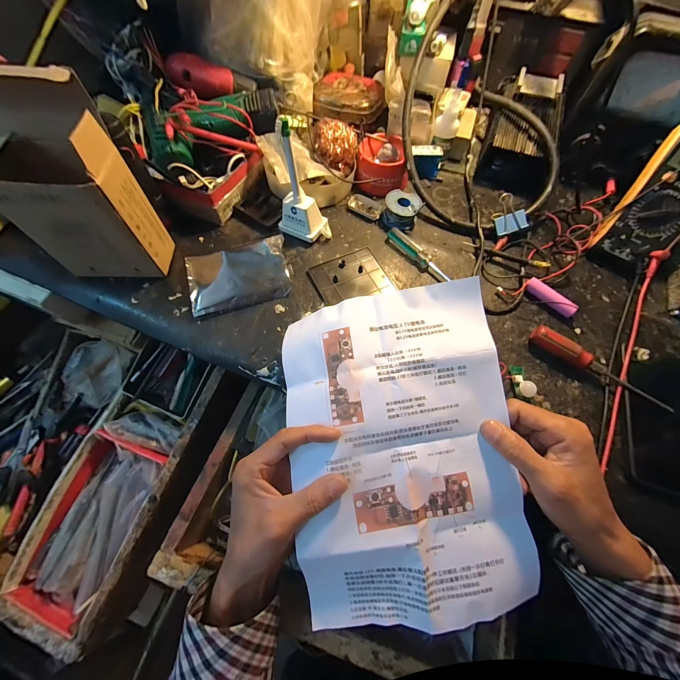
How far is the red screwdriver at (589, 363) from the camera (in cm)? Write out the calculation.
Opposite edges: (532, 331), (673, 411)
Real size across the line of sight ~ 18.8 cm
Size in pixels = sqrt((673 - 532)**2 + (411 - 331)**2) = 162 px
Focal length ~ 290 px
Distance = focal length * real size / size in pixels = 290 * 18.8 / 162 = 33.7 cm
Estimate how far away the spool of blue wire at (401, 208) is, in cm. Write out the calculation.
Opposite edges: (401, 190), (401, 231)
Real size across the line of sight ~ 6.0 cm
Size in pixels = 231 - 190 = 41 px
Distance = focal length * real size / size in pixels = 290 * 6.0 / 41 = 42.4 cm
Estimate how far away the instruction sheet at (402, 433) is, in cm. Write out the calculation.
Opposite edges: (366, 297), (431, 634)
Real size across the line of sight ~ 32.0 cm
Size in pixels = sqrt((431 - 366)**2 + (634 - 297)**2) = 343 px
Distance = focal length * real size / size in pixels = 290 * 32.0 / 343 = 27.1 cm
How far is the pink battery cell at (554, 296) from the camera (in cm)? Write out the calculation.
Opposite edges: (526, 282), (574, 314)
Real size across the line of sight ~ 7.6 cm
Size in pixels = sqrt((574 - 526)**2 + (314 - 282)**2) = 58 px
Distance = focal length * real size / size in pixels = 290 * 7.6 / 58 = 38.0 cm
